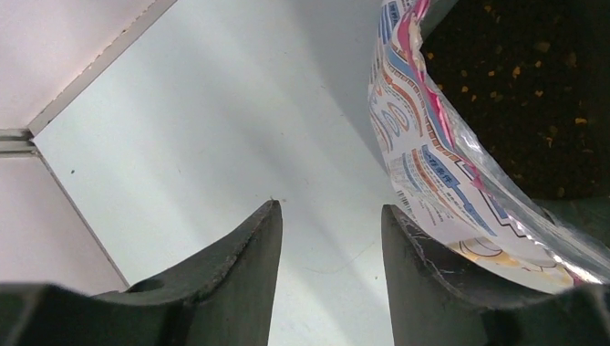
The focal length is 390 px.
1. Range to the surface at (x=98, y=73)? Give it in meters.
0.559 m
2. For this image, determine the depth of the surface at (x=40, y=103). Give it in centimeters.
58.3 cm
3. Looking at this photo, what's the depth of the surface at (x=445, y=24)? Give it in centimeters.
35.7 cm
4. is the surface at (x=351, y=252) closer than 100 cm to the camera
yep
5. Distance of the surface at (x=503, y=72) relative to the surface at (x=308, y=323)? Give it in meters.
0.371 m
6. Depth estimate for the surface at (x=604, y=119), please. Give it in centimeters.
30.7 cm
